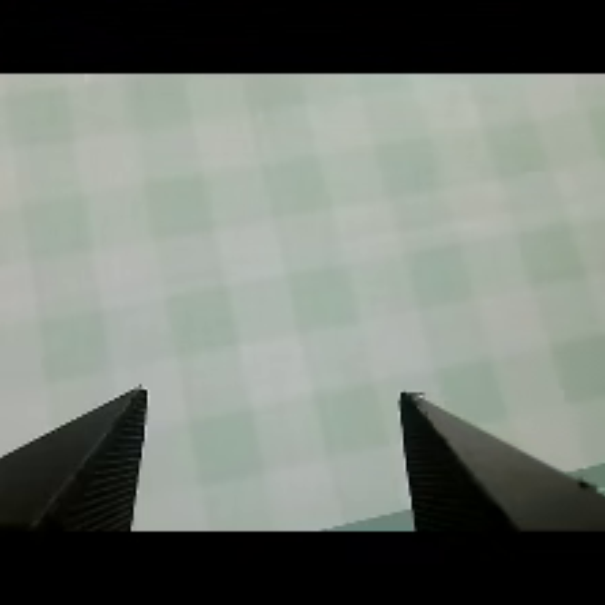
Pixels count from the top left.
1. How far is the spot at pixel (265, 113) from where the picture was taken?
approximately 0.443 meters
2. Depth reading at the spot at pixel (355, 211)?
approximately 0.433 meters
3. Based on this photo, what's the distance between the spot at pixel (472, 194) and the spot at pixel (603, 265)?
approximately 0.099 meters
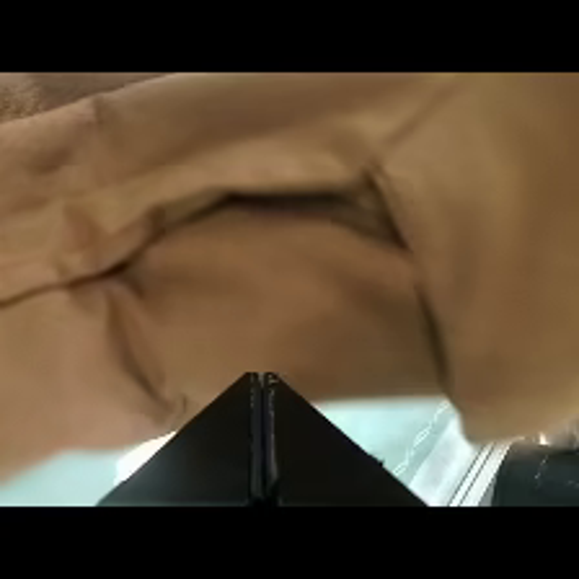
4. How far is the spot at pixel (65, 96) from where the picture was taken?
approximately 0.254 meters
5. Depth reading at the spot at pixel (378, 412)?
approximately 0.419 meters
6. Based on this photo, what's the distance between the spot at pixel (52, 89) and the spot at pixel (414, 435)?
approximately 0.333 meters
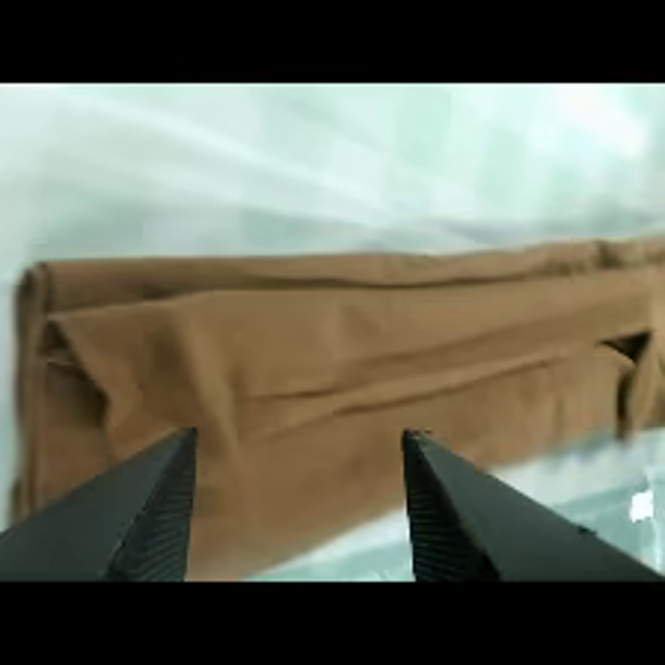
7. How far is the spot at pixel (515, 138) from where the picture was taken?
approximately 0.394 meters
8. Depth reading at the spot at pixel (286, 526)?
approximately 0.312 meters
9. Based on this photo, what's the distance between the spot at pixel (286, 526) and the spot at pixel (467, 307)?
approximately 0.155 meters
